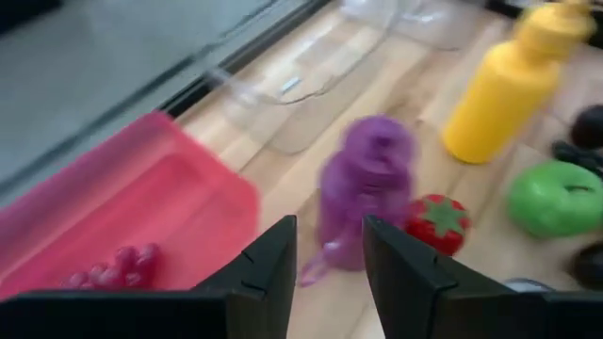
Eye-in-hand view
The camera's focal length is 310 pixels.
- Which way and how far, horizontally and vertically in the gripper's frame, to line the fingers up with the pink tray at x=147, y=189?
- Left 20.7 centimeters; down 9.5 centimeters
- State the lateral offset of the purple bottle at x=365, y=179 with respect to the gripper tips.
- Right 2.6 centimeters
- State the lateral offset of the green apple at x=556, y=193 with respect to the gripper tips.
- Right 23.5 centimeters
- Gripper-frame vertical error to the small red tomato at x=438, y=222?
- Down 8.6 centimeters
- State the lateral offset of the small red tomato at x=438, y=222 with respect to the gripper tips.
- Right 11.6 centimeters
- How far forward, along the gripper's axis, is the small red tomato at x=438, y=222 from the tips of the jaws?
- 15.6 centimeters
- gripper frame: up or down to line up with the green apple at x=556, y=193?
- Down
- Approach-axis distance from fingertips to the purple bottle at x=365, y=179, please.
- 7.6 centimeters
